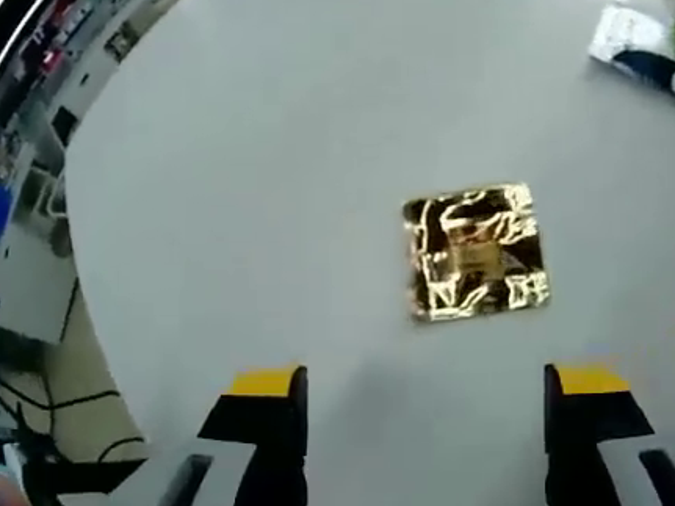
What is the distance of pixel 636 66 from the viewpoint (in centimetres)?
11.8

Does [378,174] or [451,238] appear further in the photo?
[378,174]

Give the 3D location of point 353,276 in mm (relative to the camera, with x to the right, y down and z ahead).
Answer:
(8, 12, 167)

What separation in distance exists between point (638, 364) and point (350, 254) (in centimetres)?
15.2

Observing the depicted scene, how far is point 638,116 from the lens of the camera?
0.387 ft

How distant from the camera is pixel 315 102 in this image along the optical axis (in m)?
0.22

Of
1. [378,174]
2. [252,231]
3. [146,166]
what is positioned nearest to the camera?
[378,174]

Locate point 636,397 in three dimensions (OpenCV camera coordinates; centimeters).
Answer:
(12.5, 7.0, 9.1)

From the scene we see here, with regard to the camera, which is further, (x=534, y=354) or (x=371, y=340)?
(x=371, y=340)

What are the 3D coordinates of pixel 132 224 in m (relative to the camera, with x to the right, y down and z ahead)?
(-0.207, -0.022, 0.284)

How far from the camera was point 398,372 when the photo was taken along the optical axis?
0.473ft

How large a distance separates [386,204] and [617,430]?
14.5cm

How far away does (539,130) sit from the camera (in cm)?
14.4

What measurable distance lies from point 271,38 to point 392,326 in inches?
11.73

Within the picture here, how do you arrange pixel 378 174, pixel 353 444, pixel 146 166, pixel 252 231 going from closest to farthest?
1. pixel 353 444
2. pixel 378 174
3. pixel 252 231
4. pixel 146 166

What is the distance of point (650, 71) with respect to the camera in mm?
113

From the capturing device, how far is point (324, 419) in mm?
153

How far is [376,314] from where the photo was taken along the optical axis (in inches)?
6.16

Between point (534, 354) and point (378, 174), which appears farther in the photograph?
point (378, 174)

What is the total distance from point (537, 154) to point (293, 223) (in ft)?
0.46

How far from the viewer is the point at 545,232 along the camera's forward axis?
13.1cm

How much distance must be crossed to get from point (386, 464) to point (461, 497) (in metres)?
0.04

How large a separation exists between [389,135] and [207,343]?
17.1 cm
